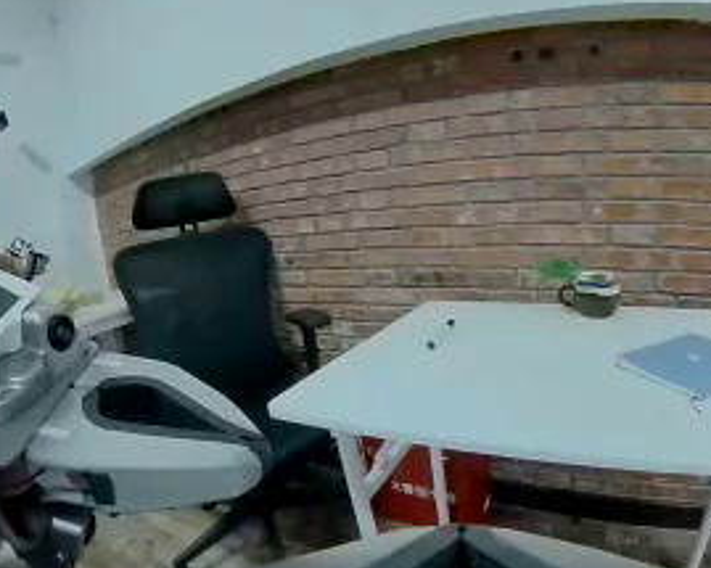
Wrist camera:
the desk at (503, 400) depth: 18 inches
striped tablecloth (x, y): striped tablecloth not visible
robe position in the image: no robe visible
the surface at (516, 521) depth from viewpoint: 43 inches
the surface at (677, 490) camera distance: 33 inches
